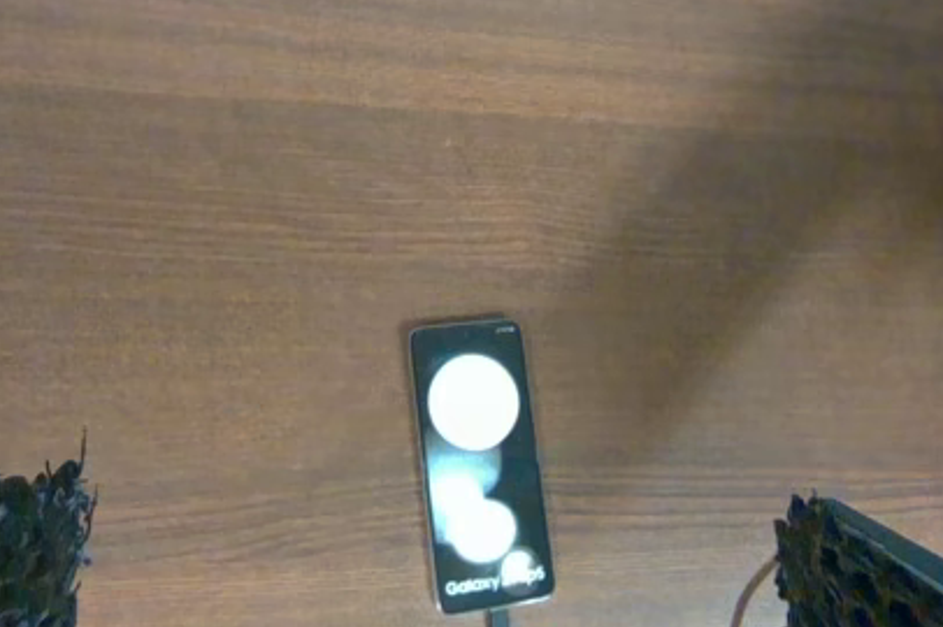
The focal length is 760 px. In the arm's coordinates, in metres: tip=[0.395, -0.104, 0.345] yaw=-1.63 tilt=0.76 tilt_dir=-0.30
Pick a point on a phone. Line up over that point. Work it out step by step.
Phone: at (470, 368)
Going straight down, the gripper lands at: (305, 489)
Offset right in the image ≈ 0.095 m
Offset up in the image ≈ 0.072 m
Image right, in the arm's axes = (cos(yaw), sin(yaw)) = (cos(-1.63), sin(-1.63)) = (-0.059, -0.998)
Image up, in the arm's axes = (-sin(yaw), cos(yaw)) = (0.998, -0.059)
Move = offset right × image right + offset up × image up = 0.095 × (-0.059, -0.998) + 0.072 × (0.998, -0.059) = (0.066, -0.099) m
New position = tip + move = (0.395, -0.104) + (0.066, -0.099) = (0.461, -0.203) m
Distance to move = √(0.066² + (-0.099)²) = 0.119 m
Lined up already (within 0.02 m)? 0.119 ≥ 0.02, so no
